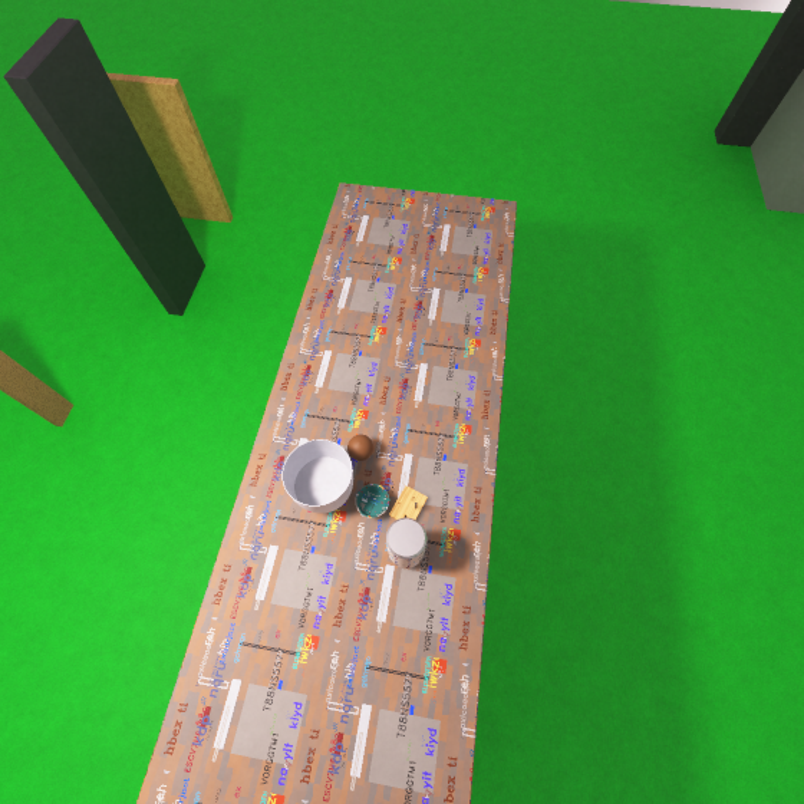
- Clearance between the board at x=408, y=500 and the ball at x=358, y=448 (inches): 3.8 in
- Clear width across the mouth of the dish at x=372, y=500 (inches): 2.6 in
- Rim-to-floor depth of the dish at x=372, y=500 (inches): 0.9 in
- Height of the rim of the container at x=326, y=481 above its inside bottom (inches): 3.1 in
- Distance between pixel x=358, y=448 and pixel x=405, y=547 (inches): 9.5 in
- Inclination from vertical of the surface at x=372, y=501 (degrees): 89°
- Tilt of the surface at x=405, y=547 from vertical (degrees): 89°
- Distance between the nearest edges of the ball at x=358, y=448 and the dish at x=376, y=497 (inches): 2.2 in
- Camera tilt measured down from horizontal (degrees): 62°
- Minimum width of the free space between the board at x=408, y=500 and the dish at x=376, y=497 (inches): 0.4 in
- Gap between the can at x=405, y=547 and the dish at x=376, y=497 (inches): 1.7 in
